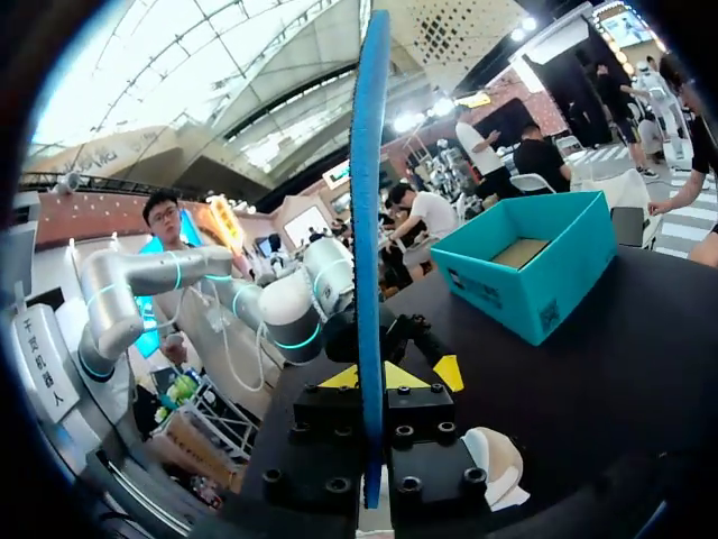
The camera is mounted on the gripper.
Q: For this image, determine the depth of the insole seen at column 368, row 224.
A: about 6.5 cm
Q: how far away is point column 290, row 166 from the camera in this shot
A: about 616.8 cm
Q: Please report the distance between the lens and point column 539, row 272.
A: about 26.7 cm
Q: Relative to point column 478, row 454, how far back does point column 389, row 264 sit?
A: about 264.4 cm
